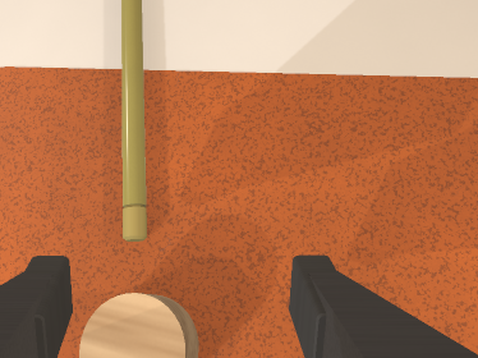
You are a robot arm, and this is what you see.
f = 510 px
Compute the lateral displacement of the cylinder near <138, 350> from the center of the fingertips. (Unit: centimeters) I'd say 1.3 cm to the left.
Find the distance between the cylinder near <138, 350> and the camera. (Unit: centimeters) It's roughly 15.1 cm from the lens.
State the lateral offset of the pen near <133, 108> with respect to the gripper tips. (Unit: centimeters) That's 1.8 cm to the left.
Gripper vs the cylinder near <138, 350> in the camera picture: move up or move down to point straight at it? Down, in the image.
